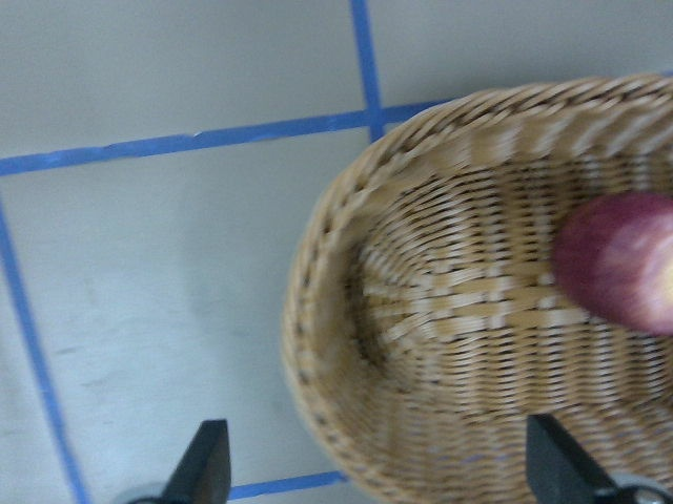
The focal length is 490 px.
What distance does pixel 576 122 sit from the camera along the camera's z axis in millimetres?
245

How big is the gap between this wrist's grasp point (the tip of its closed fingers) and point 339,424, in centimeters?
10.4

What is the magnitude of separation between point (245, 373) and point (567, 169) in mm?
238

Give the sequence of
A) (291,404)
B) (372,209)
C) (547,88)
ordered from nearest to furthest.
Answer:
(547,88) → (372,209) → (291,404)

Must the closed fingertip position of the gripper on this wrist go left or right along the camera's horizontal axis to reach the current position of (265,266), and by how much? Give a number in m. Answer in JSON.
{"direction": "left", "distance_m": 0.058}

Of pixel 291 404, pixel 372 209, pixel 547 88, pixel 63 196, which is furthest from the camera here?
pixel 291 404

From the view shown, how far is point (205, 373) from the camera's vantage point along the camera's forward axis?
1.051 ft

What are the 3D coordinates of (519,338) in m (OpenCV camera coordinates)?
(0.114, 0.054, 0.307)

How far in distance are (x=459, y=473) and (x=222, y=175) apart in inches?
8.89

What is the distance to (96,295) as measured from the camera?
30.7 centimetres

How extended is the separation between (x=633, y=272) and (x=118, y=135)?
28.9cm

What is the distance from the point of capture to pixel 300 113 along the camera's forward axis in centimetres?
29.2

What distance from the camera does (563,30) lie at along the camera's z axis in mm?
291

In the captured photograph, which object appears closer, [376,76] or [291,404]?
[376,76]

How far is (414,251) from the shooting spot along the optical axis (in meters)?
0.29

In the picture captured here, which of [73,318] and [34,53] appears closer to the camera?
[34,53]

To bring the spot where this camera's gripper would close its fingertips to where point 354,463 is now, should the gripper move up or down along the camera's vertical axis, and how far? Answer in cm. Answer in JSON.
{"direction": "down", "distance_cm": 5.6}

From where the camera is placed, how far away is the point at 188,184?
297mm

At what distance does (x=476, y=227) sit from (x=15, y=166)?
277 mm

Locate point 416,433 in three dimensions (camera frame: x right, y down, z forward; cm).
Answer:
(4.8, 11.1, 30.0)

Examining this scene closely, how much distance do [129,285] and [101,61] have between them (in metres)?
0.13

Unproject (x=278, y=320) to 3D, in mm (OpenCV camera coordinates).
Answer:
(-39, 44, 316)

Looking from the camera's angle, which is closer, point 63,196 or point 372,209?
point 372,209

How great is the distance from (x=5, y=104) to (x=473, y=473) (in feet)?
1.15

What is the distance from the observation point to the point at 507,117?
0.738 ft

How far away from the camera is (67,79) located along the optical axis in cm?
28.2

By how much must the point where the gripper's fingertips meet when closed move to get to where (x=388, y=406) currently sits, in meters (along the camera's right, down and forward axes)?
(0.019, 0.038, 0.142)
